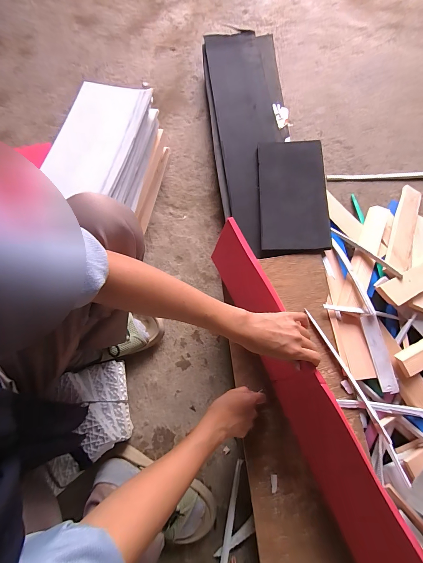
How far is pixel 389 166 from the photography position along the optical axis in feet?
2.391

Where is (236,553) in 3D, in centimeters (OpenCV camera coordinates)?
(4.8, 51.8, 49.2)

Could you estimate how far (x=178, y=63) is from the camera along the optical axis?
2.866ft

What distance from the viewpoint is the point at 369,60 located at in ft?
2.802

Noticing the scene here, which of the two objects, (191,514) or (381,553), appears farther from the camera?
(191,514)

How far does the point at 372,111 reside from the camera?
0.779 metres

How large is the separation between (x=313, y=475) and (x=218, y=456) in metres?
0.185

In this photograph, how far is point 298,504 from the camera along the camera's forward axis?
46.0 cm

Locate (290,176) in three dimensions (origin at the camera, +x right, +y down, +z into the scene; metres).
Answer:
(0.184, -0.243, 0.633)

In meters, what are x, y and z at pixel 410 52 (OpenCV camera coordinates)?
(0.615, -0.707, 0.848)

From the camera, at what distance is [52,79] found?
870mm

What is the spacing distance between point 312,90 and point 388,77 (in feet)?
0.757

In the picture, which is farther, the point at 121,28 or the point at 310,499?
the point at 121,28

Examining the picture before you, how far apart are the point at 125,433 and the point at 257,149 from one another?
699 millimetres

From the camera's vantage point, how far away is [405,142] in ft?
2.449

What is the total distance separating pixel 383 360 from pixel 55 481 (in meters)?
0.634

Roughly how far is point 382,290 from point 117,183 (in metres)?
0.544

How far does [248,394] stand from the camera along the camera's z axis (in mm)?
462

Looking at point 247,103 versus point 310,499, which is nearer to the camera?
point 310,499

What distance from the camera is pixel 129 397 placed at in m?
0.596

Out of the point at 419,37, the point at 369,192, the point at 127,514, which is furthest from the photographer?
the point at 419,37

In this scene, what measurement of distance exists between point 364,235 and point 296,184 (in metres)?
0.198

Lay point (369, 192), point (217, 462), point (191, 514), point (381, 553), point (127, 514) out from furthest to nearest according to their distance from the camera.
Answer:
point (369, 192)
point (217, 462)
point (191, 514)
point (381, 553)
point (127, 514)
